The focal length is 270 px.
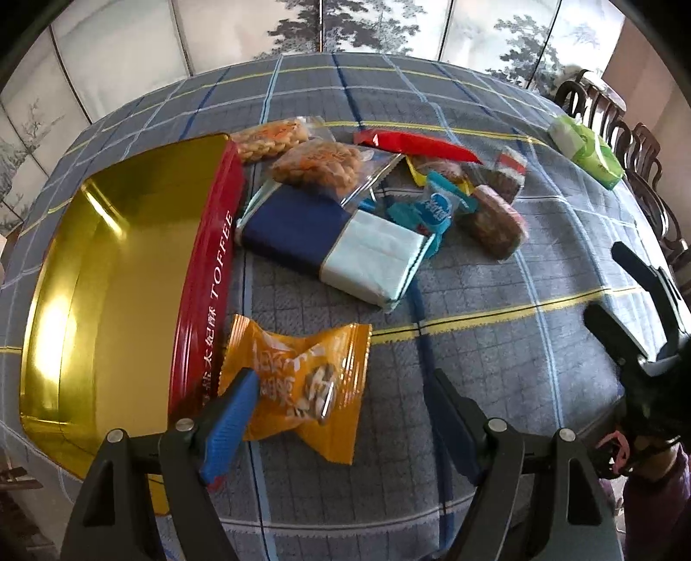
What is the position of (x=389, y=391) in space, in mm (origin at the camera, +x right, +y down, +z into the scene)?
(26, 50, 136)

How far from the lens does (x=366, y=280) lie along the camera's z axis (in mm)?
145

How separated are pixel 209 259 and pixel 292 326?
6.0 centimetres

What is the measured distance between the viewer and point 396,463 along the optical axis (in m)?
0.119

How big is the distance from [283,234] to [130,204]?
0.185 m

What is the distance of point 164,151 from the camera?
0.153 meters

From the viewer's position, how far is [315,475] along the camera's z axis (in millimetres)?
117

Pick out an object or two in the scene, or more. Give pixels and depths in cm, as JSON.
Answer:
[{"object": "red toffee tin", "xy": [207, 268], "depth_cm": 12.6}, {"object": "orange snack packet", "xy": [302, 380], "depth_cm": 11.0}, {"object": "red wrapper", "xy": [415, 145], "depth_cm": 18.3}]

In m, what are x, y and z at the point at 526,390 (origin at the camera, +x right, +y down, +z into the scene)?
(0.121, 0.060, 0.135)

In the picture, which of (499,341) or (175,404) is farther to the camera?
(499,341)

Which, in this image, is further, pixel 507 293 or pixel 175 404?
pixel 507 293

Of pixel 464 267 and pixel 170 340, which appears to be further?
pixel 464 267

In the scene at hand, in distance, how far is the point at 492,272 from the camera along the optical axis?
168 millimetres

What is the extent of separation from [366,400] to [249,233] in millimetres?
121

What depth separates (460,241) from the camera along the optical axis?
0.177 m

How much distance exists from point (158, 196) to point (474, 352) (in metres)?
0.284

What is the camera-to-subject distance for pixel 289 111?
0.244m

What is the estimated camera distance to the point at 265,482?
115 millimetres
